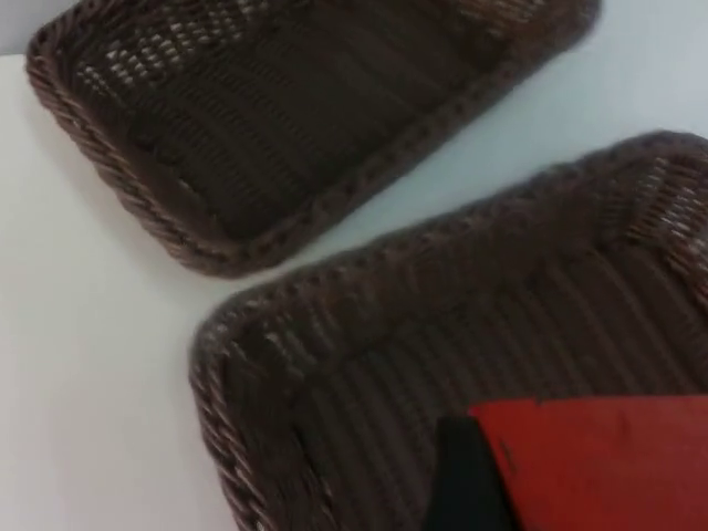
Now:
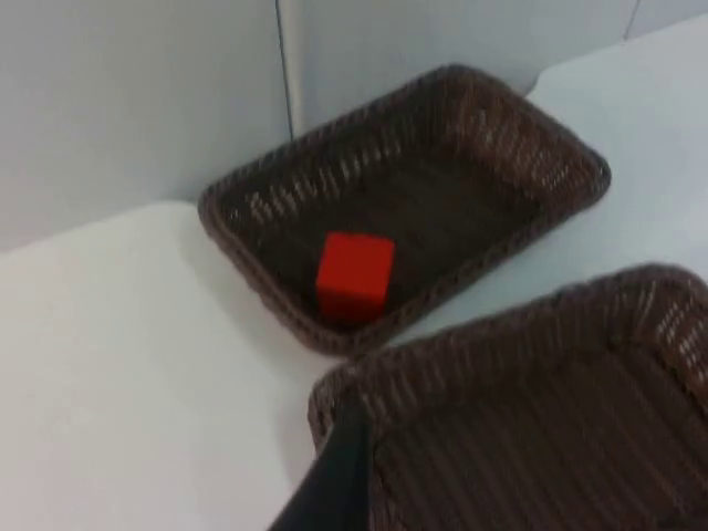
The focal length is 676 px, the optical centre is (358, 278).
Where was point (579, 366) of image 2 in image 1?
[558, 273]
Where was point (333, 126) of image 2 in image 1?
out of view
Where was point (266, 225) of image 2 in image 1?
[136, 85]
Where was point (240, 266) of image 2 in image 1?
[86, 151]
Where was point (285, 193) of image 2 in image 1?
[160, 39]
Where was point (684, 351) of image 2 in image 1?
[696, 249]
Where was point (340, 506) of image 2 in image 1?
on the gripper
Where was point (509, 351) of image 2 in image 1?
[468, 261]
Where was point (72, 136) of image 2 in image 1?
out of view
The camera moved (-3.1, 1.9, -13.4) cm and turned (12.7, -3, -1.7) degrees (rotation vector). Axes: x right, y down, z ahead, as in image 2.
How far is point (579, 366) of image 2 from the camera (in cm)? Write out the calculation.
Match in image 1: (558, 273)
Lens distortion: small
Without the rotation = (558, 273) rotated by (-12.7, 3, 1.7) degrees = (601, 433)
Parallax in y = 433 - 366 = 67 px
Pixels from centre = 433 - 278 = 155 px
Depth = (focal length × move down - pixels from centre × move ahead) / parallax = (676 × 1.9 - 155 × (-13.4)) / 67 = (1284.4 - (-2077)) / 67 = 3361.4 / 67 = 50.2 cm
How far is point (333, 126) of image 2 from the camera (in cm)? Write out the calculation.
Match in image 1: out of view, so can't triangulate
Estimated depth ≈ 56.5 cm
